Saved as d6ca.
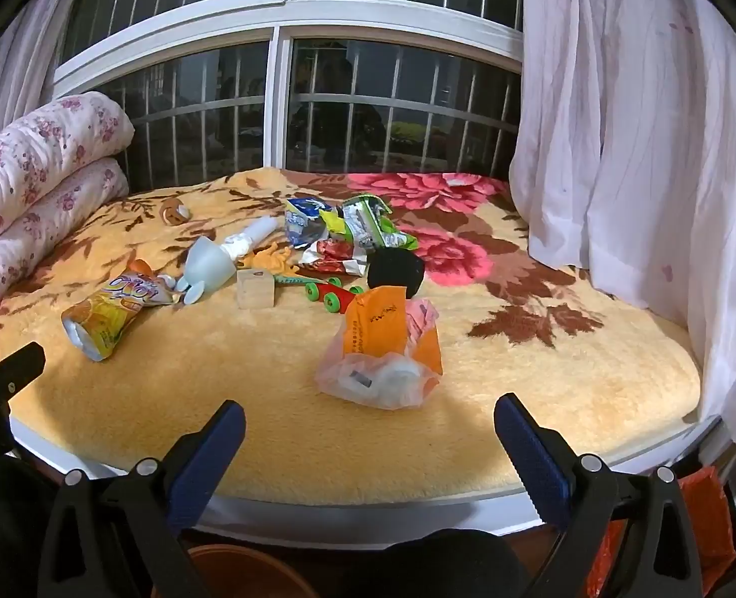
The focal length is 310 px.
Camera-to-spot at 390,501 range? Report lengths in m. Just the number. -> 0.166
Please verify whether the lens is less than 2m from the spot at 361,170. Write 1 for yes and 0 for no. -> 1
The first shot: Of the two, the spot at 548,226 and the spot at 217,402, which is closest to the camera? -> spot at 217,402
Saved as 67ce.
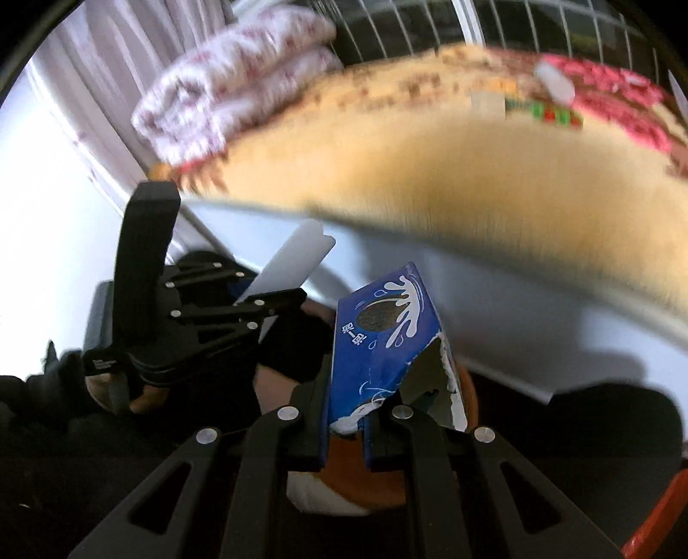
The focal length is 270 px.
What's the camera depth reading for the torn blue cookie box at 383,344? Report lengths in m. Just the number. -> 0.108
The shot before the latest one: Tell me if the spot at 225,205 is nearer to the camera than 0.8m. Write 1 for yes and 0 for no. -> 1
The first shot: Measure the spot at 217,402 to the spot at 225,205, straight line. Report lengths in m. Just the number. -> 0.481
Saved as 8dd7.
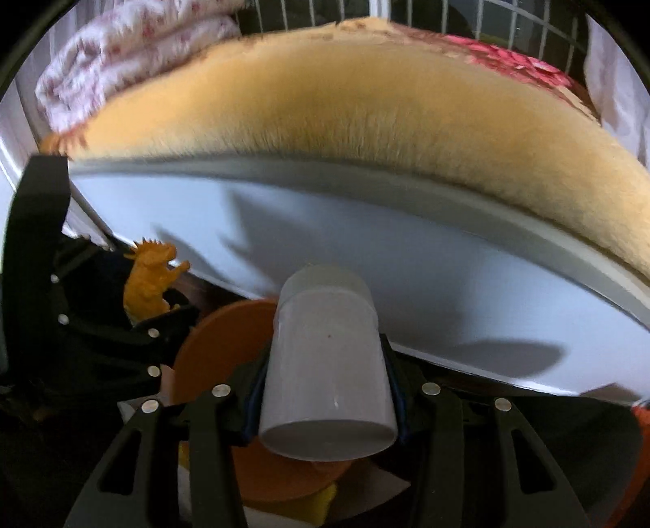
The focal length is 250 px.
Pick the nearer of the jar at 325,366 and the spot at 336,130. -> jar at 325,366
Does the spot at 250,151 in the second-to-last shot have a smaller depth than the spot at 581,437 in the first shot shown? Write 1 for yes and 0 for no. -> 0
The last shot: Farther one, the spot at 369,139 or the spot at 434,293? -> spot at 434,293
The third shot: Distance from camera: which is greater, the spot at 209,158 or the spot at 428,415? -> spot at 209,158
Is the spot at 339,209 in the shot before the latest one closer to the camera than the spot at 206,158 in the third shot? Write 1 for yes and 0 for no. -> 0
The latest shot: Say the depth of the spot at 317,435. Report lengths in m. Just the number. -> 0.071
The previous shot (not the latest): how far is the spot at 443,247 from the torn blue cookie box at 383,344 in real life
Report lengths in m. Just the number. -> 0.132
